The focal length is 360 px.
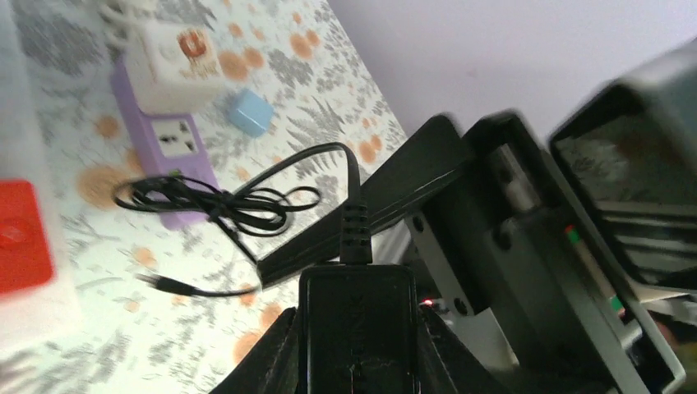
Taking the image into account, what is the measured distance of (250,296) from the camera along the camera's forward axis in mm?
368

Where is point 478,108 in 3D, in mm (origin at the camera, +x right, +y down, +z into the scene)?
(245, -166, 676)

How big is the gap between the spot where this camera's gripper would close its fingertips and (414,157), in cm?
5.5

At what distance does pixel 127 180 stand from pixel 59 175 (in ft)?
0.16

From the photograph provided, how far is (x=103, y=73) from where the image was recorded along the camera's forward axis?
1.057 feet

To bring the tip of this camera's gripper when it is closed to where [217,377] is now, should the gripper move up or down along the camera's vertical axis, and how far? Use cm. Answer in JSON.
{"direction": "down", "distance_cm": 13.1}

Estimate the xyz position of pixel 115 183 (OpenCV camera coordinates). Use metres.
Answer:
(-0.203, -0.011, 0.305)

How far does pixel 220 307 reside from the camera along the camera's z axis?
34.3cm

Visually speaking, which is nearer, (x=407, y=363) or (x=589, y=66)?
(x=407, y=363)

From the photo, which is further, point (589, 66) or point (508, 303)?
point (589, 66)

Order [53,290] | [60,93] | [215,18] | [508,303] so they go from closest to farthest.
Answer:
[508,303] → [53,290] → [60,93] → [215,18]

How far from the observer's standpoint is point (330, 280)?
80 millimetres

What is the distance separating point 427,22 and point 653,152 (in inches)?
25.63

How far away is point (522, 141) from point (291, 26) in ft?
1.67

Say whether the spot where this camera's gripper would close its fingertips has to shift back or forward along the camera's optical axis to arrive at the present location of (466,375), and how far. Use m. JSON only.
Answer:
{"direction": "back", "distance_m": 0.038}

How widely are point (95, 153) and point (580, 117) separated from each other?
34.8cm

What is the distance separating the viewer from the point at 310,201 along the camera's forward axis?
0.47 metres

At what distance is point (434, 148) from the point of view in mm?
115

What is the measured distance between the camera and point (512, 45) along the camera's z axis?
597mm

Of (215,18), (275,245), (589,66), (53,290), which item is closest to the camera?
(53,290)

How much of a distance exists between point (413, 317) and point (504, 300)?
0.07 meters

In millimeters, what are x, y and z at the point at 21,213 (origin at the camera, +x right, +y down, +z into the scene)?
(-174, 9, 186)

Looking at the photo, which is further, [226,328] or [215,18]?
[215,18]

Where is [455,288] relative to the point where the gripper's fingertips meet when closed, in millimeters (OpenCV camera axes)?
(43, 5, 55)

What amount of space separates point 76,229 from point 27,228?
0.325 ft

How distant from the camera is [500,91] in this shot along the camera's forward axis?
643 mm

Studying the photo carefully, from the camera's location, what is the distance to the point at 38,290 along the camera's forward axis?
0.744ft
